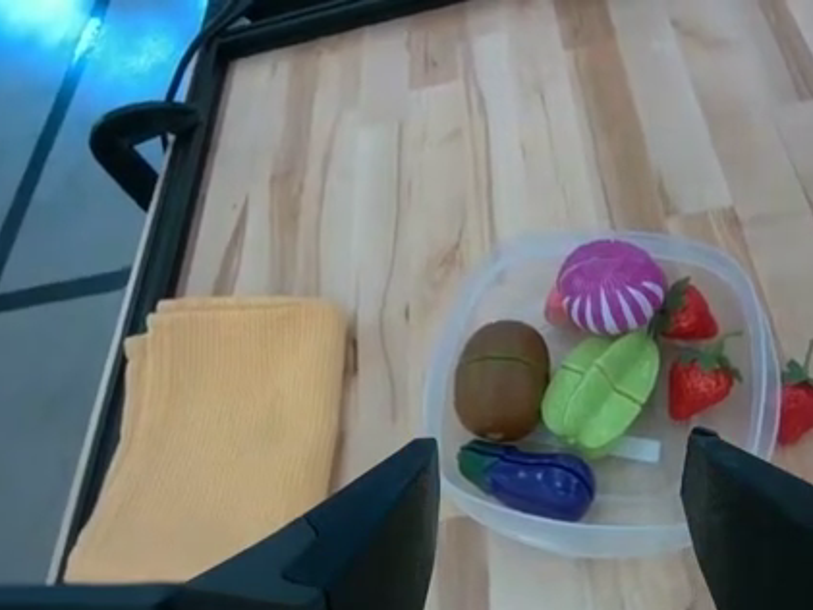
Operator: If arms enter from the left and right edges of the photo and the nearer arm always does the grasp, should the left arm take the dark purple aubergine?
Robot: no
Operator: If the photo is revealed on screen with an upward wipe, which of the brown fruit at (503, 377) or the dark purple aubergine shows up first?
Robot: the dark purple aubergine
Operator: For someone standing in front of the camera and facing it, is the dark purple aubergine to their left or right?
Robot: left
